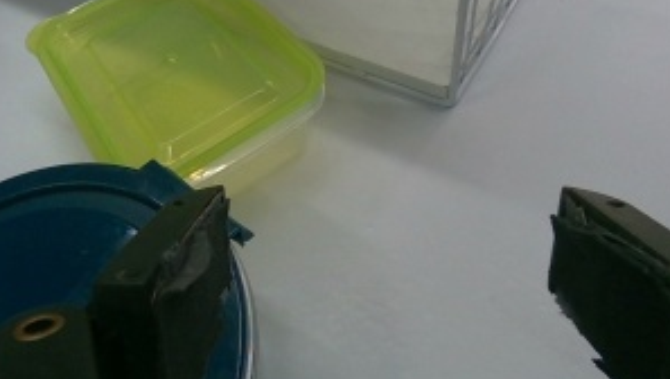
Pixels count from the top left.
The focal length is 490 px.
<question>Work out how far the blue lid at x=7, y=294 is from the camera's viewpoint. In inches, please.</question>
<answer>6.8in</answer>
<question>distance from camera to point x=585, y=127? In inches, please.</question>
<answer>10.2in</answer>
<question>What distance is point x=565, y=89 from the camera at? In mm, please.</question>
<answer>275mm</answer>
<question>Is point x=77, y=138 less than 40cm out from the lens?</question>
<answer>yes</answer>
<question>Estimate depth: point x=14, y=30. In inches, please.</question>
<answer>14.3in</answer>
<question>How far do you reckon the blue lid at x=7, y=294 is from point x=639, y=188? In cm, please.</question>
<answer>27.4cm</answer>
